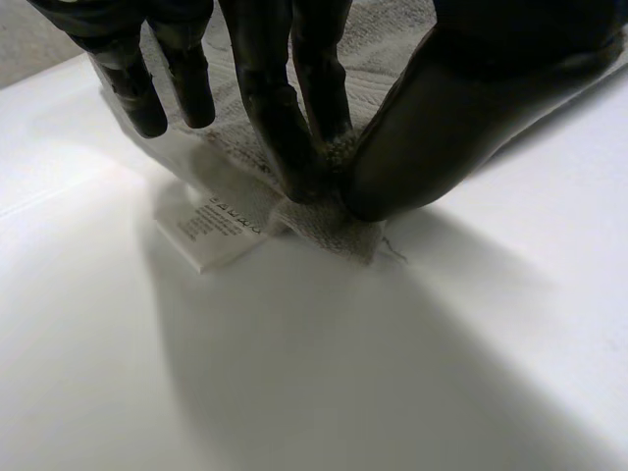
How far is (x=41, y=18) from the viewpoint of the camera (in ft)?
1.913

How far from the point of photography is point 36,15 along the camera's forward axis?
578 mm

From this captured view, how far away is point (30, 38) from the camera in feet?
1.928

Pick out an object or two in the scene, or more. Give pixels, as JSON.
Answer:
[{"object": "white care label", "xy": [211, 231]}]
